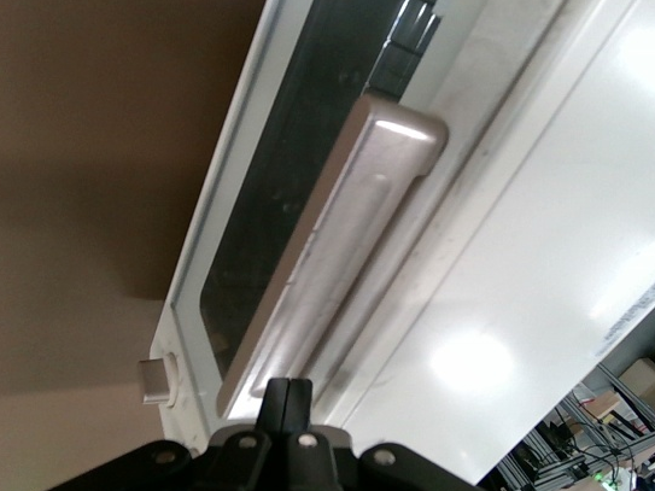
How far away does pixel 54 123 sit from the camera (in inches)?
10.29

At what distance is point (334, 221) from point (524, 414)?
8.63 inches

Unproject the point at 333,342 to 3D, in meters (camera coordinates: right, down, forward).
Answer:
(0.002, 0.034, 0.163)

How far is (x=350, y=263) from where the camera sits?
145 mm

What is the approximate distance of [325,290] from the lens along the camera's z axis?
5.85 inches

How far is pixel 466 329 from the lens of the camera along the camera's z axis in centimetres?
17.5

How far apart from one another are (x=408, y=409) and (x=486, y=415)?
7.7cm

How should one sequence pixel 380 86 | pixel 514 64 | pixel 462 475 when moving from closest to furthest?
pixel 514 64, pixel 380 86, pixel 462 475

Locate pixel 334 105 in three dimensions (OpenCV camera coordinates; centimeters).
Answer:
(0.3, -6.1, 20.1)

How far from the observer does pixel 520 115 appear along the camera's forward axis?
0.386 feet

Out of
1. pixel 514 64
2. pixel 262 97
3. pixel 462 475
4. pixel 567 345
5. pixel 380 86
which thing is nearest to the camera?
pixel 514 64

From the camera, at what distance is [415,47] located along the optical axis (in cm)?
15.0

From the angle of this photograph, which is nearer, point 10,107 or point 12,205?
point 10,107

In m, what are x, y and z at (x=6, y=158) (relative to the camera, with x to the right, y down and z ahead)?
(-0.183, -0.050, 0.261)

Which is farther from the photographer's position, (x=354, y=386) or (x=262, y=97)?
(x=262, y=97)

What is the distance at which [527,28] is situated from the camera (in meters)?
0.114

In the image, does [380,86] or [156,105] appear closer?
[380,86]

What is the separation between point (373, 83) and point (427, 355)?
0.103m

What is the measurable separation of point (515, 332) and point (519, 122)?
107 mm

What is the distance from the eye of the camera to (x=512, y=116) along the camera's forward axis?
0.118 meters

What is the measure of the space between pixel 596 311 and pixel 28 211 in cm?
32.6

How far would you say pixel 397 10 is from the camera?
16.2 cm

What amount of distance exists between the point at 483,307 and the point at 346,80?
4.15 inches
